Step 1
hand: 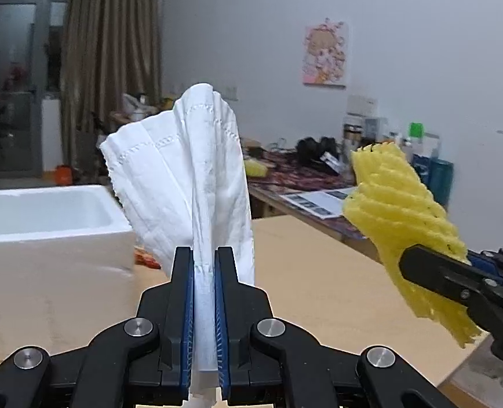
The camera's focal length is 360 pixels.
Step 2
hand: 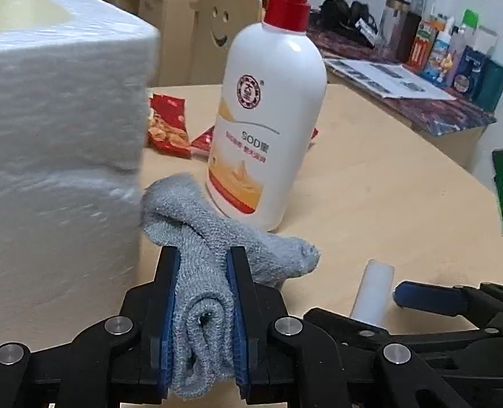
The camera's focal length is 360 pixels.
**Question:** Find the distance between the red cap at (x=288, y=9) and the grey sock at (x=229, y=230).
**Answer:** 13 cm

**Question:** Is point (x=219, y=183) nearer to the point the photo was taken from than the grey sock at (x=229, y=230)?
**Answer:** No

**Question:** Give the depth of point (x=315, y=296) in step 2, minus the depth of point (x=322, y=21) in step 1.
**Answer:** -123 cm

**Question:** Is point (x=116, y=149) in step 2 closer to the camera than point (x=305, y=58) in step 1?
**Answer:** Yes

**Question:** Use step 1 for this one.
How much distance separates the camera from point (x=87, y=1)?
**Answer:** 281 cm

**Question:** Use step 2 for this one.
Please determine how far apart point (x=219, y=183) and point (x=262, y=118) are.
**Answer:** 7 cm

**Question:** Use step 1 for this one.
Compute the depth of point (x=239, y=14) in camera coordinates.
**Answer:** 202 cm

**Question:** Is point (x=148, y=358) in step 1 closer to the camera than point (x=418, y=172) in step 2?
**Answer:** Yes

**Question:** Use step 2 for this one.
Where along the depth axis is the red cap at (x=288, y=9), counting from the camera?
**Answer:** 18 cm

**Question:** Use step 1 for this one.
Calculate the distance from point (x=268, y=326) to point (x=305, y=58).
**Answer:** 169 cm

